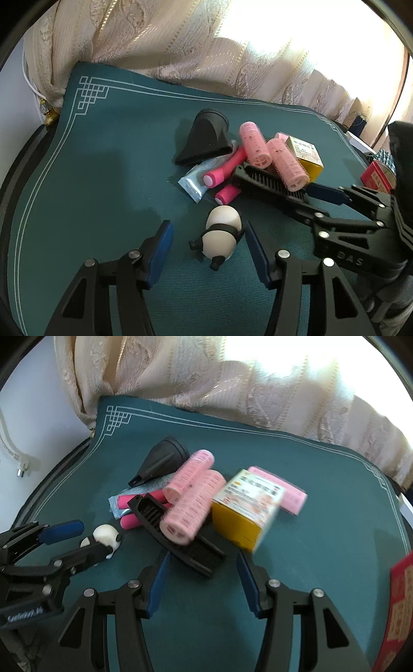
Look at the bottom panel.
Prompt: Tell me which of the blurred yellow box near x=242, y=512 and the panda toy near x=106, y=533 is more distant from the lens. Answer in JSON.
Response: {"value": "panda toy"}

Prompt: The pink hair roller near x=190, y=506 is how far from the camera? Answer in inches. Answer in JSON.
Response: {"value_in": 4.3}

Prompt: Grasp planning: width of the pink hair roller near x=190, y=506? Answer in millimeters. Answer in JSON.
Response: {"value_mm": 24}

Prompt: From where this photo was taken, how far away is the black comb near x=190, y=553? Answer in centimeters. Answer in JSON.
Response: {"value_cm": 11.9}

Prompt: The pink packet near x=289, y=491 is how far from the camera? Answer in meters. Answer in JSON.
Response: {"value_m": 0.143}

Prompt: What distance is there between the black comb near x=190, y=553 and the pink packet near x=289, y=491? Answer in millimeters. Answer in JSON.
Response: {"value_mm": 113}

